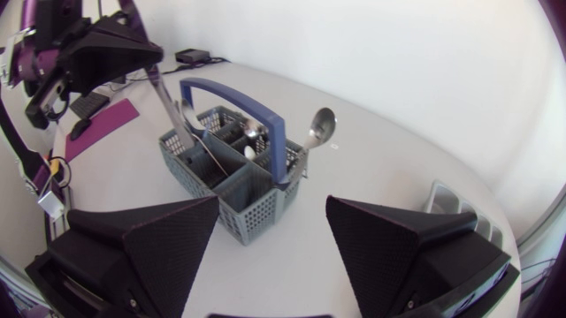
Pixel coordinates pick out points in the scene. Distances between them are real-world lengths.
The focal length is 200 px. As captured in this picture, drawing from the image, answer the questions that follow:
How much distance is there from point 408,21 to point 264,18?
574 mm

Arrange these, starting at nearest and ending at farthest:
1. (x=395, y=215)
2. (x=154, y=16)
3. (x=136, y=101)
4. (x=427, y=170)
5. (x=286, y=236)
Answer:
(x=395, y=215) < (x=286, y=236) < (x=427, y=170) < (x=136, y=101) < (x=154, y=16)

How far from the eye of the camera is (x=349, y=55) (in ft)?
1.984

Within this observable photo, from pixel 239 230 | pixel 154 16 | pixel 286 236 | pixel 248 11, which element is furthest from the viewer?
pixel 154 16

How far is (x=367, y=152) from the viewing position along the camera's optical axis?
48.6 cm

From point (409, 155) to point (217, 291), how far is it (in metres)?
0.566

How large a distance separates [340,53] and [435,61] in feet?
1.089

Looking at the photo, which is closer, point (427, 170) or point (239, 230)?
point (239, 230)

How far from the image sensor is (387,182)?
1.345 feet

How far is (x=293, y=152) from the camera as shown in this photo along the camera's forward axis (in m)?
0.309

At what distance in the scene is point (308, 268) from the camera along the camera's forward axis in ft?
0.897

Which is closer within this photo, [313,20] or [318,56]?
[313,20]

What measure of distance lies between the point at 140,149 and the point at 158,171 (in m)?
0.123

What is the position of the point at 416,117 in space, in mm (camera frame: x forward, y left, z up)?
(545, -474, 106)

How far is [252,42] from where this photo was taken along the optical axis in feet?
2.787

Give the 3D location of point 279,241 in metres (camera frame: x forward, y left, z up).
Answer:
(0.310, -0.008, -0.155)

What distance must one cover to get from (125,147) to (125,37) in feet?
1.594

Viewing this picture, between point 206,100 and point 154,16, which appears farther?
point 154,16

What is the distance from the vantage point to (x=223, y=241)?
0.998 ft

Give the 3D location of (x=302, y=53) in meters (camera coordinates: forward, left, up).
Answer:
(0.723, -0.106, 0.375)

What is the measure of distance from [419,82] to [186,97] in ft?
2.102

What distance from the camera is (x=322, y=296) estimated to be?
0.237 m

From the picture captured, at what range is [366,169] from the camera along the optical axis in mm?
441
